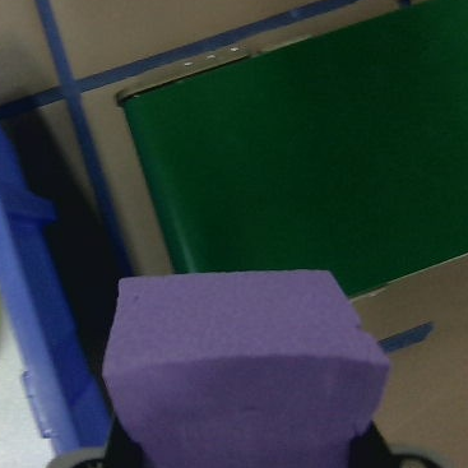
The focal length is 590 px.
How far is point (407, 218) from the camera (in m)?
0.336
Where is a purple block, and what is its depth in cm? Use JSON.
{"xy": [245, 378], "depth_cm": 12.4}
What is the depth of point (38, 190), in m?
0.407
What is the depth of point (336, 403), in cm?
12.5
